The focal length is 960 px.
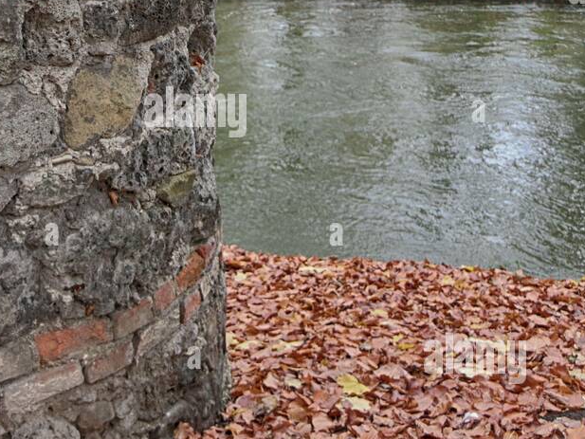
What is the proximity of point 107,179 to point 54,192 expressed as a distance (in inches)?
7.7

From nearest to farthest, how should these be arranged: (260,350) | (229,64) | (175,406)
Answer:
(175,406) < (260,350) < (229,64)

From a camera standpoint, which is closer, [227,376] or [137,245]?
[137,245]

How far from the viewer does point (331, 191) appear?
752 cm

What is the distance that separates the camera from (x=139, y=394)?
3.05 meters

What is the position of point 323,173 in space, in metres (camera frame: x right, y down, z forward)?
(0.25, -0.37, 7.86)

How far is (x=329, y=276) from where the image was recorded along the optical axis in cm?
579

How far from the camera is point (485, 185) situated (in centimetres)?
765

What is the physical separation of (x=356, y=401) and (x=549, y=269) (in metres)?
2.84

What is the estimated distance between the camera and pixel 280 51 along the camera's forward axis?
12035 millimetres

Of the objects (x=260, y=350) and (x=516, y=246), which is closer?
(x=260, y=350)

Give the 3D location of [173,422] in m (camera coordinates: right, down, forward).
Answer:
(-0.40, 0.68, 3.23)

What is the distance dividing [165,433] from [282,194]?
4389 mm

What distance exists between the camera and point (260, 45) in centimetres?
1238

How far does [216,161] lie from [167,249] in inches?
201

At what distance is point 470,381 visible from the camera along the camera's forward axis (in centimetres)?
405

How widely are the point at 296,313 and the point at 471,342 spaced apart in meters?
0.98

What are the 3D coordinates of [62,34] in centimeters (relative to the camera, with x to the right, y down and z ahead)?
(-64, -51, 260)

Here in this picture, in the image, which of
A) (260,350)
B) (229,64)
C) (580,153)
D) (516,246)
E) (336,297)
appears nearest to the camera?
(260,350)

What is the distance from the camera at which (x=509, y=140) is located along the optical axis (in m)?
8.68

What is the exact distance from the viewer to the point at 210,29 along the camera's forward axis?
322 cm

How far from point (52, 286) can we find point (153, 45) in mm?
794

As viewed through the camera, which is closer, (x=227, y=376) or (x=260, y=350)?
(x=227, y=376)
